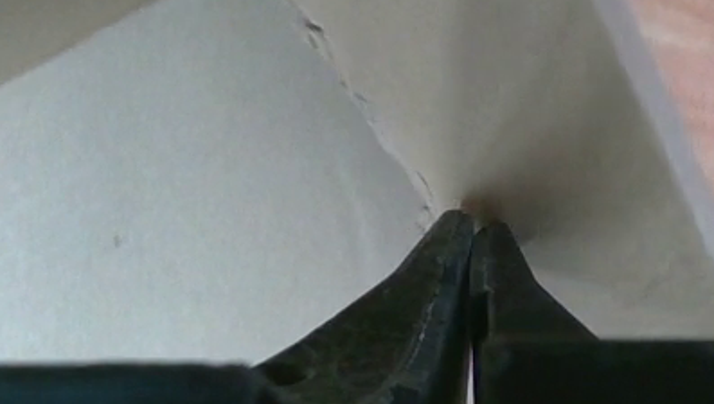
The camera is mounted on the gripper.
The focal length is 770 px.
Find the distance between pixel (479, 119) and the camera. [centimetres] about 14.6 centimetres
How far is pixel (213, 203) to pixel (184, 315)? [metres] about 0.032 metres
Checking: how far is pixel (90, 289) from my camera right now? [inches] about 8.0 inches
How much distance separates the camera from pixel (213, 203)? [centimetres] about 19.1 centimetres
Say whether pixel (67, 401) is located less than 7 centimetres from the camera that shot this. yes
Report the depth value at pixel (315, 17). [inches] about 6.5 inches
